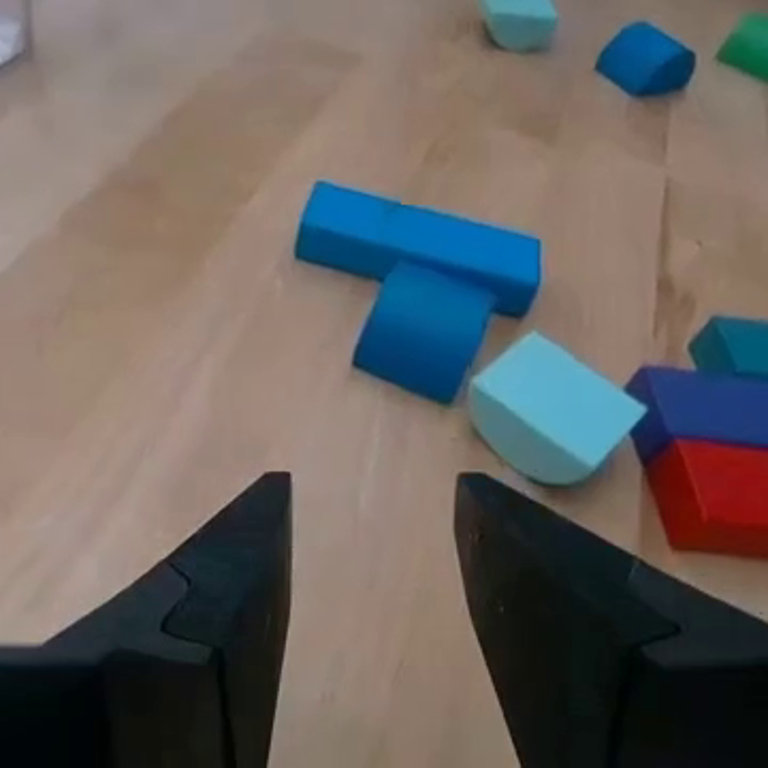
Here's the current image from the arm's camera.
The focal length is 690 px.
Q1. Which half of the photo, right or left, would you crop off to keep the teal block seen at x=551, y=414?
A1. left

Q2. If the image is given a quarter turn counterclockwise, would the blue block seen at x=423, y=331 end up above or below the teal block seen at x=551, y=414?
A2. below

